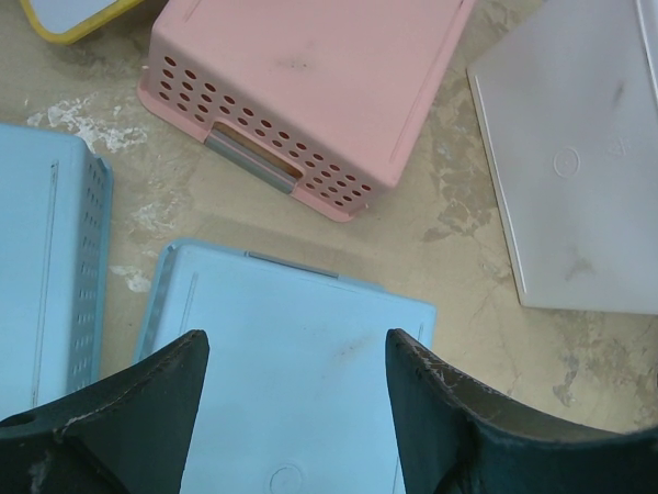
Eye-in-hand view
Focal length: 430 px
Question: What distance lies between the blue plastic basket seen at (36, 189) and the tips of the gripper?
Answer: 17.5 centimeters

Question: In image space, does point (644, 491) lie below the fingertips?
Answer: yes

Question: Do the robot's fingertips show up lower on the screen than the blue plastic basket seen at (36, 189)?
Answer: yes

